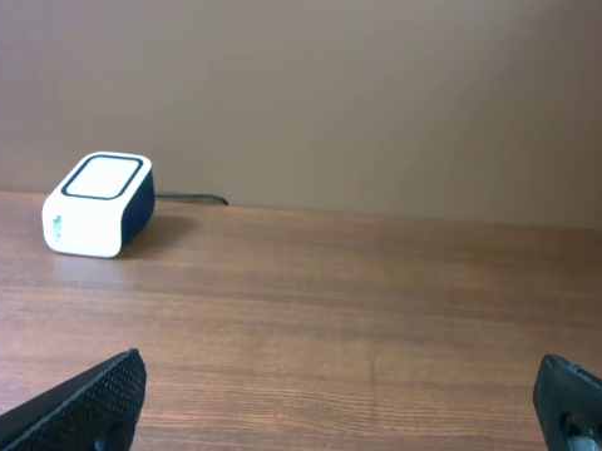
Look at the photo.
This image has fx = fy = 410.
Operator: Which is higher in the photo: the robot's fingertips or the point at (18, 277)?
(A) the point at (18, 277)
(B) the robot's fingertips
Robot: A
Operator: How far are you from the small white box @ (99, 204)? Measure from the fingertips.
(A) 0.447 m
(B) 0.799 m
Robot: A
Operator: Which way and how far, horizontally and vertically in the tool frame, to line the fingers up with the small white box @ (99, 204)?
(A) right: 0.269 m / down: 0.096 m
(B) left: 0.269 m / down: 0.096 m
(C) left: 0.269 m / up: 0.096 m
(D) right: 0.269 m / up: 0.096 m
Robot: B
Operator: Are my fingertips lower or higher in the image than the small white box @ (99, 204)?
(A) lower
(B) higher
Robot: A
